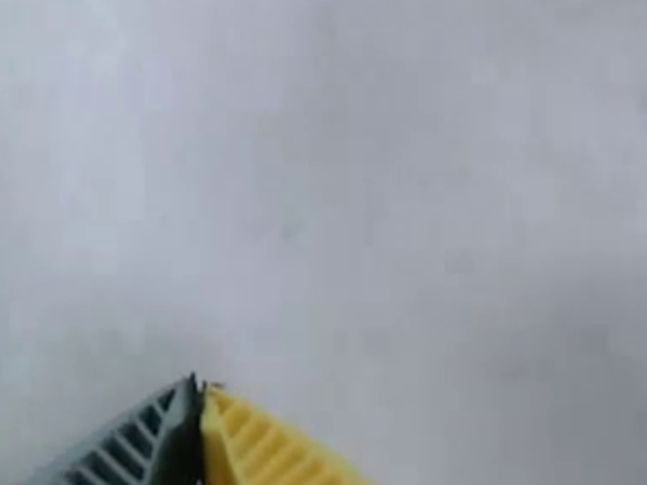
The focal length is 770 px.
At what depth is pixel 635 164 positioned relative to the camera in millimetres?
157

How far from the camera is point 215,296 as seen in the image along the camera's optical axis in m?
0.154

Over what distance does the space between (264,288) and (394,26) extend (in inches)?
2.41

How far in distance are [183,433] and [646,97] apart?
112 millimetres

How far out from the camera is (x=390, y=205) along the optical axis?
0.516ft

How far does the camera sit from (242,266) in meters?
0.155

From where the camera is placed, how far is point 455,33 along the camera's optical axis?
16.4 centimetres

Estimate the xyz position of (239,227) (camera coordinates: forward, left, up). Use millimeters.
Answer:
(157, 17, 3)

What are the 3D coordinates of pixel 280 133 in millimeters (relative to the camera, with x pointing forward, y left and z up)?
(161, 9, 23)

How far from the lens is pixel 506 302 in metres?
0.153

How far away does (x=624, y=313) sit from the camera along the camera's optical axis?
0.151m

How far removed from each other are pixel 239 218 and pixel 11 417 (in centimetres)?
6.2

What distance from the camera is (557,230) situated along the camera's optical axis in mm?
154

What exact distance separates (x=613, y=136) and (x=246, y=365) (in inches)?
3.35

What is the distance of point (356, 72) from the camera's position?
163 mm

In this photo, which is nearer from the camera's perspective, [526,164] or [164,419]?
[164,419]

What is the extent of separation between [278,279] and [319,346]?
0.051 ft

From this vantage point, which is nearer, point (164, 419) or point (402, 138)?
point (164, 419)

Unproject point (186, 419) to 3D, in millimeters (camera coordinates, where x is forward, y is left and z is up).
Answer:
(117, 21, -28)

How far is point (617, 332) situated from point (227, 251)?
0.077 meters

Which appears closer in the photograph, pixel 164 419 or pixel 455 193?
pixel 164 419
